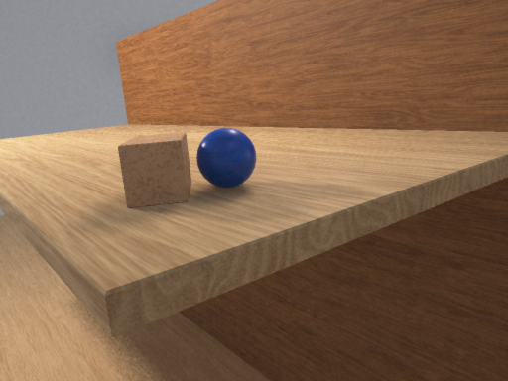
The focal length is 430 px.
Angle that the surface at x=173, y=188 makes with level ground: 90°
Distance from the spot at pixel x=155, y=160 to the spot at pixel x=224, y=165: 7 cm
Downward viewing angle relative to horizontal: 13°
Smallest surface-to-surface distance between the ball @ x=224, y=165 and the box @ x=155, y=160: 1 cm
